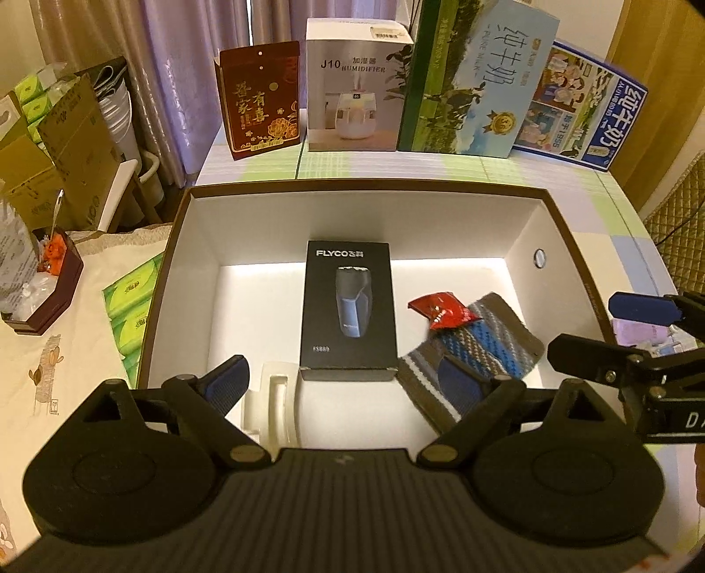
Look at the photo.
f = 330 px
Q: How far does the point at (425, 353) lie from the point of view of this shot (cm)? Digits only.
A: 28.4
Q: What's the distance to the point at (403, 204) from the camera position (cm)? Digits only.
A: 28.3
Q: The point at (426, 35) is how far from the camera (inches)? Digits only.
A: 12.1
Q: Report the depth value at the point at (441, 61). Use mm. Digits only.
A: 339
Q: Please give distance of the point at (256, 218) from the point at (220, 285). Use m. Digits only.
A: 0.092
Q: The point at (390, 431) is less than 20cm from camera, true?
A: No
